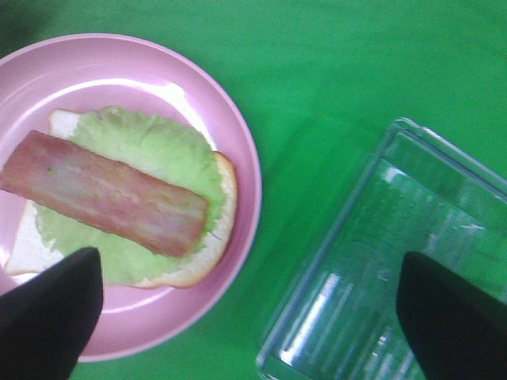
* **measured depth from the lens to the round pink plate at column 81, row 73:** 0.28 m
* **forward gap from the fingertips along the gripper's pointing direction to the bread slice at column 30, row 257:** 0.12 m
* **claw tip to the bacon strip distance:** 0.17 m
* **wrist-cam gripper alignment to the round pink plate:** left 0.12 m, then up 0.04 m
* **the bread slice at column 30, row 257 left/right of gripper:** left
